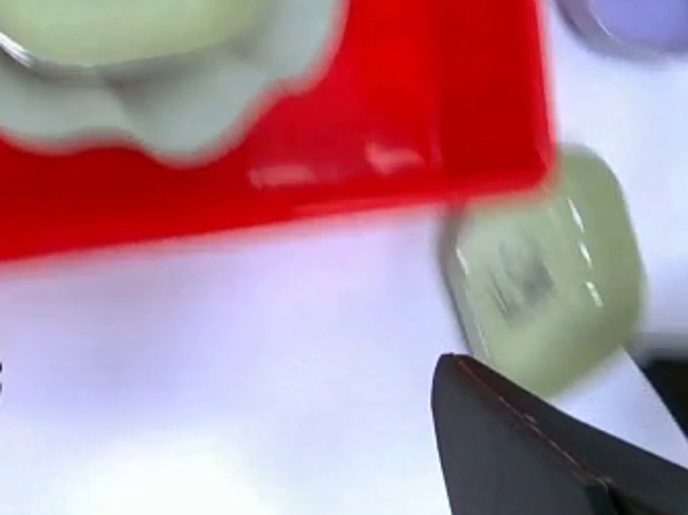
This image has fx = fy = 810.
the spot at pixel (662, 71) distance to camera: 24 inches
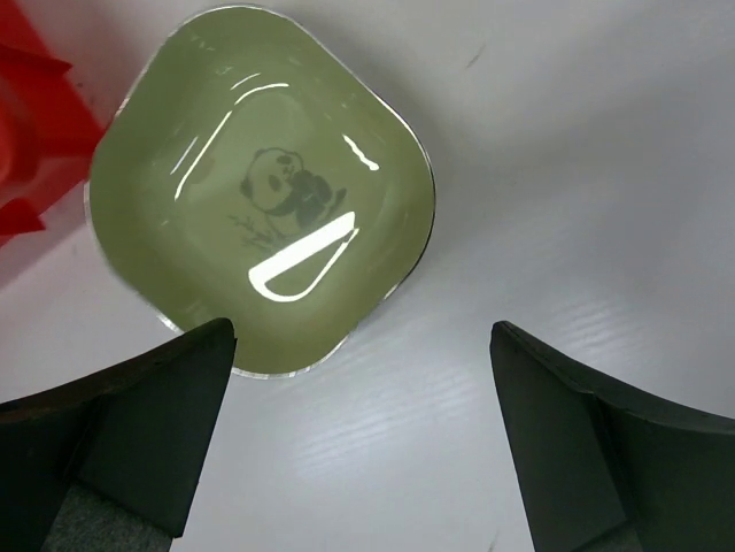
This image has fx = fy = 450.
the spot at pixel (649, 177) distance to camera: 8 inches
